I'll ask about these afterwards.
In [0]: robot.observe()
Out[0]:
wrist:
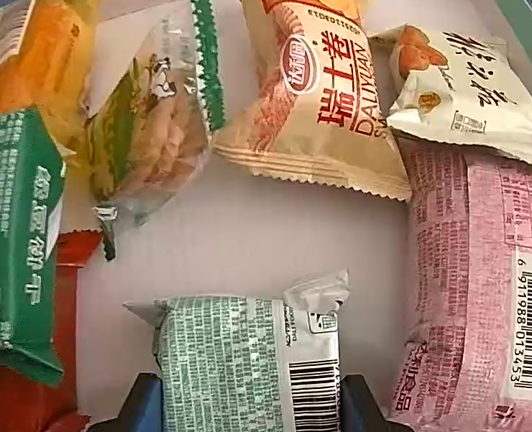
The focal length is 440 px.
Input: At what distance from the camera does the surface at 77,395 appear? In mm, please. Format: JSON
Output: {"answer_mm": 140}
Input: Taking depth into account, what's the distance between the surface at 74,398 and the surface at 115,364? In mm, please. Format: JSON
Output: {"answer_mm": 20}
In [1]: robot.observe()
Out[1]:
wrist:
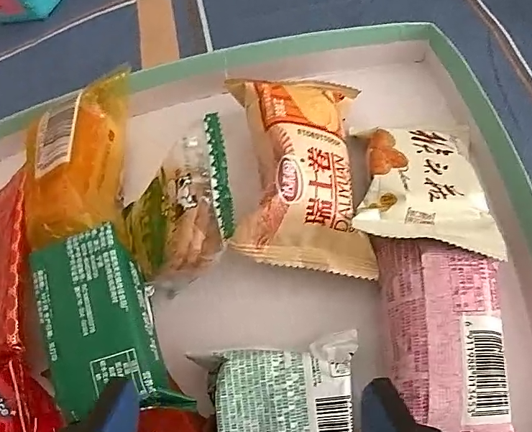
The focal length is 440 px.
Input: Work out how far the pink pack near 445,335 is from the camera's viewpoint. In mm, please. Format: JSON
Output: {"answer_mm": 148}
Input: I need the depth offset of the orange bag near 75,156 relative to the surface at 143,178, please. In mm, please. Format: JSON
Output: {"answer_mm": -47}
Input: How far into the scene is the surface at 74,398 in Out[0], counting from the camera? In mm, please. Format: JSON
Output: {"answer_mm": 137}
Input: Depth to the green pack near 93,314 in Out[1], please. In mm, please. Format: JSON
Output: {"answer_mm": 149}
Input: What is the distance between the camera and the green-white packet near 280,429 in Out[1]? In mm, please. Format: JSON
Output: {"answer_mm": 148}
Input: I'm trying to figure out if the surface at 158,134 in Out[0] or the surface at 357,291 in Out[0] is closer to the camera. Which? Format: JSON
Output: {"answer": "surface at 158,134 in Out[0]"}
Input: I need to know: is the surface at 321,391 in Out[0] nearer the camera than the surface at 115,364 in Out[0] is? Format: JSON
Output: {"answer": true}
